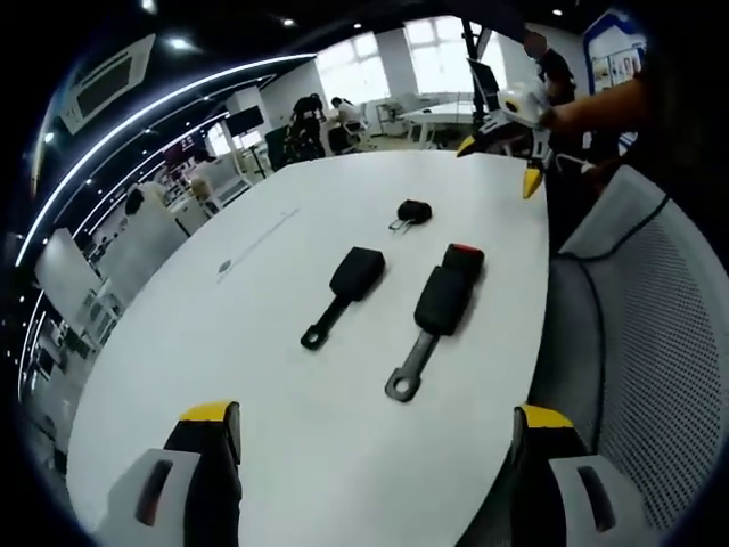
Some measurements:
**Question:** Please tell me the depth of pixel (543, 377) as seen from the camera.
**Answer:** 19.0 centimetres.

**Question:** Which is the closer of the two, pixel (434, 154) or pixel (263, 389)?
**Answer:** Pixel (263, 389).

**Question:** camera to pixel (275, 143) longer than camera to pixel (449, 426)? True or false?
**Answer:** True.

**Question:** What's the camera's distance to pixel (366, 429)?
**Answer:** 20.0 centimetres.

**Question:** What depth does the camera see pixel (546, 356) at?
**Answer:** 20.4 centimetres.

**Question:** how far away is pixel (449, 426) from pixel (275, 143)
**Answer:** 315.4 centimetres.

